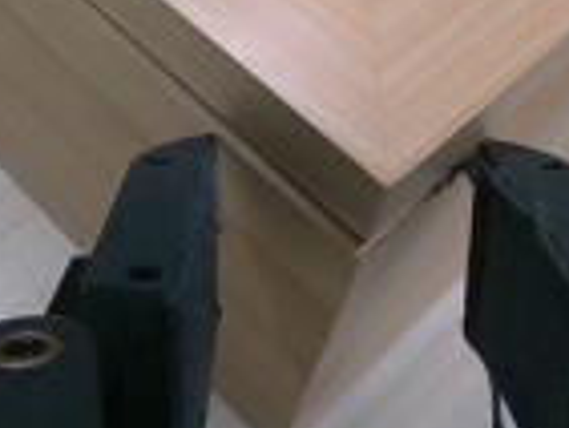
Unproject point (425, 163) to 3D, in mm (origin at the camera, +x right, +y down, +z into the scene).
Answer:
(13, -5, 80)

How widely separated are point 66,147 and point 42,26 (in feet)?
0.108

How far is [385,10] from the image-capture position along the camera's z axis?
0.321 feet

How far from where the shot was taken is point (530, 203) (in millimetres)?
83

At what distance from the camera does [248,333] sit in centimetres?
13.3

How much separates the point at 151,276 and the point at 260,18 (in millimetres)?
36

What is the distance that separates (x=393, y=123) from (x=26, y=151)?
96 millimetres

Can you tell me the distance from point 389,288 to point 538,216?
0.033 metres

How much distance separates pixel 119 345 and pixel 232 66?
0.117ft

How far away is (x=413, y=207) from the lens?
88 mm

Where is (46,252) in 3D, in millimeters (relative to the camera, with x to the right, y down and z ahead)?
(-47, 7, 173)

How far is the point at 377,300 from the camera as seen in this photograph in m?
0.110

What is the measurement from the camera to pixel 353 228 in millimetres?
83

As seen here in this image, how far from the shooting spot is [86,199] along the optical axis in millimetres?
152

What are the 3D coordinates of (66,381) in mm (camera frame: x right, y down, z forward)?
(-16, 12, 64)

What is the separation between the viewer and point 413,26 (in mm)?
97

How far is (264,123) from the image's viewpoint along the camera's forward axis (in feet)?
0.304
